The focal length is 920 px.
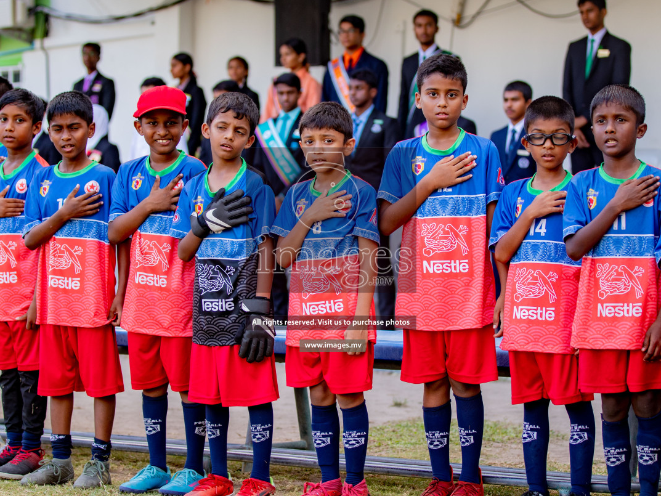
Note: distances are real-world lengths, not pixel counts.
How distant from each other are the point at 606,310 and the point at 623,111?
0.74 meters

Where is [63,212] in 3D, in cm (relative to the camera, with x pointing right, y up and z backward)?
(-118, 16, -406)

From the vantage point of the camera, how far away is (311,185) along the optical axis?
3.75 m

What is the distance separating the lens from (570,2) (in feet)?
27.0

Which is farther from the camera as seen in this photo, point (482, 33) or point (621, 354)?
point (482, 33)

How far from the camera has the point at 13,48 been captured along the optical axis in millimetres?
11740

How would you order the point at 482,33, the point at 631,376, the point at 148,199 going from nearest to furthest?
the point at 631,376
the point at 148,199
the point at 482,33

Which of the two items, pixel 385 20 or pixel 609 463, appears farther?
pixel 385 20

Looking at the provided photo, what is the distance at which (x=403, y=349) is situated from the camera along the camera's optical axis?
12.5 feet

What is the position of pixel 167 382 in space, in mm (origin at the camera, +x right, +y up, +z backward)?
(-705, -585, -3995)

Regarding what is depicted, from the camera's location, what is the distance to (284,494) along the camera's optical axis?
13.0 ft

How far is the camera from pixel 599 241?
339 centimetres

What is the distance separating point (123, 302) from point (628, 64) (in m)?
4.83

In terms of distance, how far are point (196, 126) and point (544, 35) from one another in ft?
10.8

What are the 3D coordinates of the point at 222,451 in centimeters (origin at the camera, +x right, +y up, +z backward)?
(-45, -85, -386)

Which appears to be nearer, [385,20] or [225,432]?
[225,432]

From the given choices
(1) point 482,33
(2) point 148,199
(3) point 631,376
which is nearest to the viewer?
(3) point 631,376

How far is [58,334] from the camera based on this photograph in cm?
411

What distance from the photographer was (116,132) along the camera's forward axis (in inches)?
427

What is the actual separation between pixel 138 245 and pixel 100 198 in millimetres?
329

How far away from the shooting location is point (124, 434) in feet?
16.8

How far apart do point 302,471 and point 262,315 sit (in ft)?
3.78

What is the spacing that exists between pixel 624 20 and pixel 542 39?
764 millimetres
